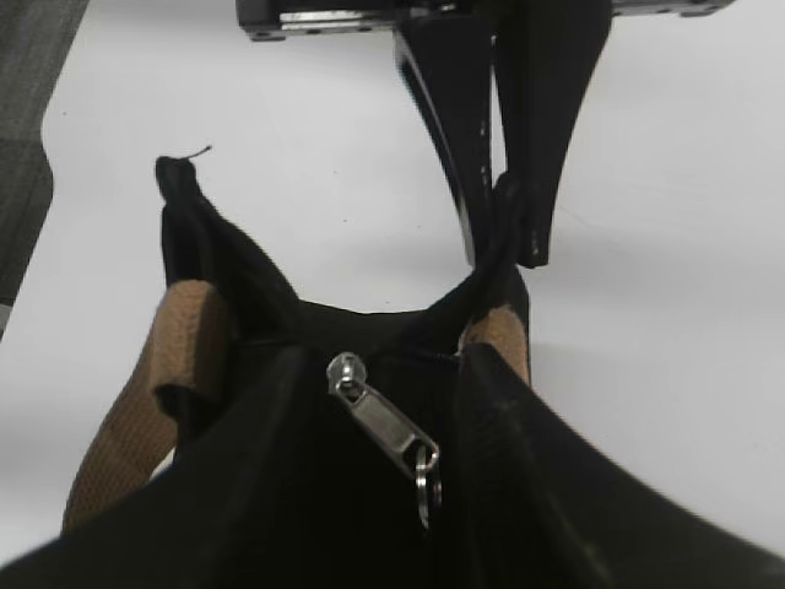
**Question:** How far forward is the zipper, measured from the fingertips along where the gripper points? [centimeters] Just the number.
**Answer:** 0.9

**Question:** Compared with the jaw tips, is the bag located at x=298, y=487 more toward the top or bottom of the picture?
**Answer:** bottom

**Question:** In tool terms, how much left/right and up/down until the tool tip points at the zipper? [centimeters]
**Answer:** 0.5 right / 2.1 down

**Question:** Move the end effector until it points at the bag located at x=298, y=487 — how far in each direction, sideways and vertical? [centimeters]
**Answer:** 1.6 left / 0.4 down

